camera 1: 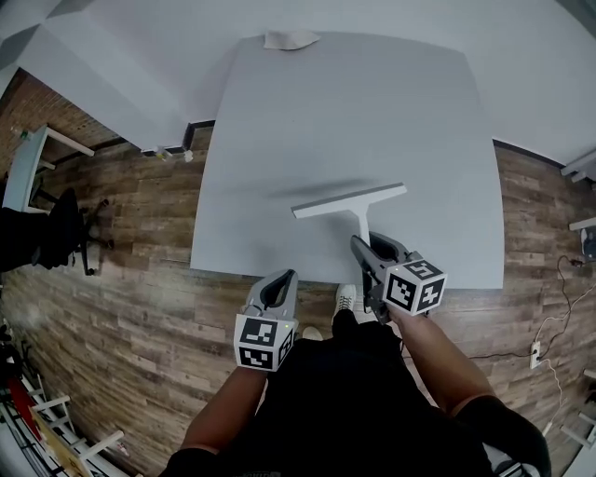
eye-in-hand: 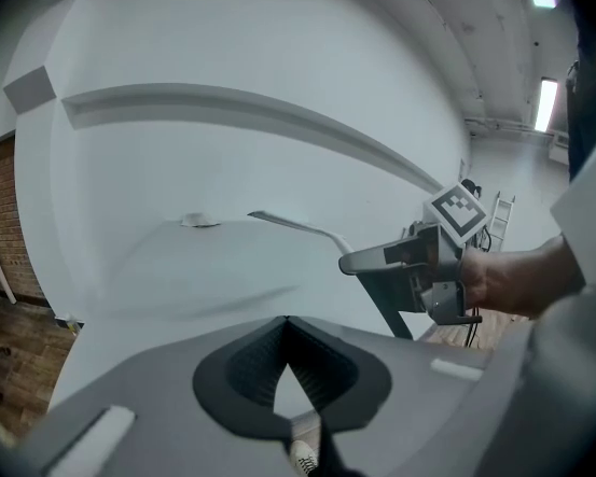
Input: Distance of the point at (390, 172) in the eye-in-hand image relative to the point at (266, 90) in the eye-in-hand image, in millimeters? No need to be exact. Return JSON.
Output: {"answer_mm": 1413}
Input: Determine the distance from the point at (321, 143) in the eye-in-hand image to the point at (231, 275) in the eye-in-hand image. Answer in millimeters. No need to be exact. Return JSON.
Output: {"answer_mm": 1088}
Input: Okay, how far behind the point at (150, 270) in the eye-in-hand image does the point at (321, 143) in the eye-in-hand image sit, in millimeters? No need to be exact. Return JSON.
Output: {"answer_mm": 709}
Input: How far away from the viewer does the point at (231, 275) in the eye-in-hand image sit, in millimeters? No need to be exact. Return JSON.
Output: {"answer_mm": 465}
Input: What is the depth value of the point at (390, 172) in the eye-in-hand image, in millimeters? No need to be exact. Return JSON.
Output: {"answer_mm": 1526}
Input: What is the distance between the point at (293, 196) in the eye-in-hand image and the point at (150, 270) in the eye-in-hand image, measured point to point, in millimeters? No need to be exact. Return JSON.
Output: {"answer_mm": 957}
